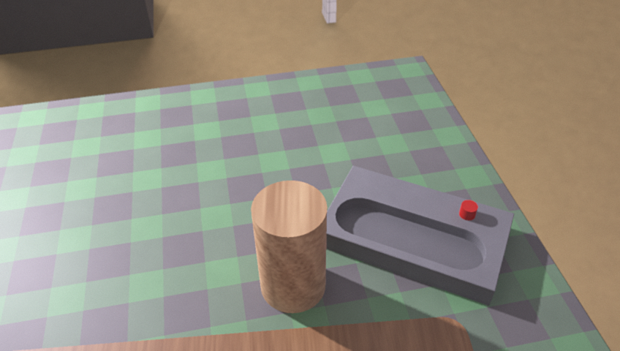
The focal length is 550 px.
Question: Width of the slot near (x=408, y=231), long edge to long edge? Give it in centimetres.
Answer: 3.7 cm

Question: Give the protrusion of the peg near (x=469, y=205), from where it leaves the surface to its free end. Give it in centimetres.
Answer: 1.0 cm

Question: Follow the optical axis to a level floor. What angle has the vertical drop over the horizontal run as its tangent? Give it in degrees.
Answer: 45°

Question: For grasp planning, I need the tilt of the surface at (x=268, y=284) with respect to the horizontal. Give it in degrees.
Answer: 90°

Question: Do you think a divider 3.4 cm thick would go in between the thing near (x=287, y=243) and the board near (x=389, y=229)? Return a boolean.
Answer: false

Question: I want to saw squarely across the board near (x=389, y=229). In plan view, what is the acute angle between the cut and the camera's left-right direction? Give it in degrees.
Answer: 65°

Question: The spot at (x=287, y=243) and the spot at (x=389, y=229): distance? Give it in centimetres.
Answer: 11.9 cm

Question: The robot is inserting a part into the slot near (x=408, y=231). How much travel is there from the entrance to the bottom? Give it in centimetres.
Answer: 1.0 cm

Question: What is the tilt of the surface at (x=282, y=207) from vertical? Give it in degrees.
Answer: 90°

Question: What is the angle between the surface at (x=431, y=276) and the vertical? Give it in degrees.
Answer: 0°

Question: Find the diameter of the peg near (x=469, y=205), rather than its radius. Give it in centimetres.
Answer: 1.2 cm

